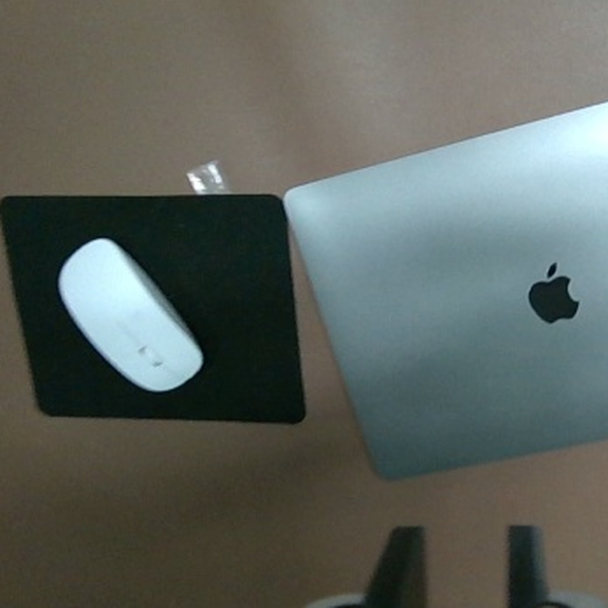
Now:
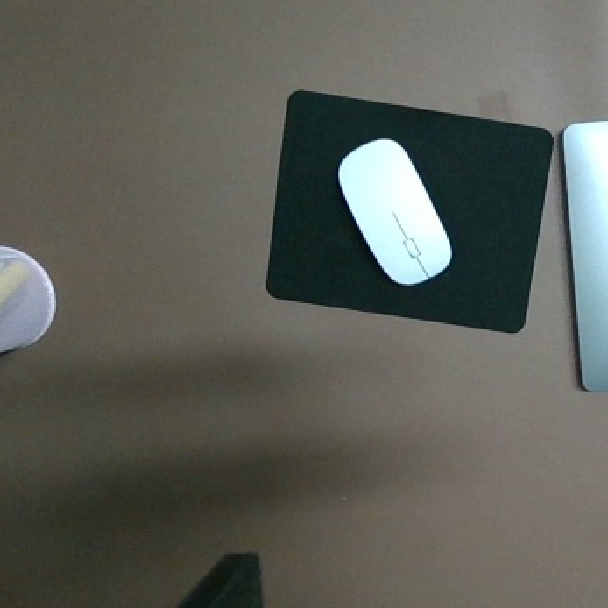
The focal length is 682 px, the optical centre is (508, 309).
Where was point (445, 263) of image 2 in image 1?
[198, 363]
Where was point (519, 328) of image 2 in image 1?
[301, 417]
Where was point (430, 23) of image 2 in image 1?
[117, 98]
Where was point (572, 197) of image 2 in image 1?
[311, 272]
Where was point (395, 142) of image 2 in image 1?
[110, 241]
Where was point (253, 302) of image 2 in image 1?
[29, 425]
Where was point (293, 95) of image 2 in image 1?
[1, 203]
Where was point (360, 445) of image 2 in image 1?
[170, 551]
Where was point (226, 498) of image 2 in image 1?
out of view
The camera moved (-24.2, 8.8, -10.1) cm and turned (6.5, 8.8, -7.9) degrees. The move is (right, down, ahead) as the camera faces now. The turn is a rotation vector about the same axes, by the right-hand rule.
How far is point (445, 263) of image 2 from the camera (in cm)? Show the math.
Match in image 1: (198, 363)
Lens distortion: small
With the camera's turn undone = (198, 363) rotated by (-6.5, -8.8, 7.9) degrees = (45, 395)
Parallax in x = 45 − 445 = -400 px
Pixels from centre = 45 − 508 = -463 px
Depth = (focal length × move right − pixels from centre × move ahead) / parallax = (682 × (-24.2) − (-463) × (-10.1)) / (-400) = (-16504.4 − 4676.3) / (-400) = -21180.7 / (-400) = 53.0 cm
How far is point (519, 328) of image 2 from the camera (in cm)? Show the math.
Match in image 1: (301, 417)
Lens distortion: small
With the camera's turn undone = (301, 417) rotated by (-6.5, -8.8, 7.9) degrees = (154, 468)
Parallax in x = 154 − 519 = -365 px
Pixels from centre = 154 − 508 = -354 px
Depth = (focal length × move right − pixels from centre × move ahead) / parallax = (682 × (-24.2) − (-354) × (-10.1)) / (-365) = (-16504.4 − 3575.4) / (-365) = -20079.8 / (-365) = 55.0 cm
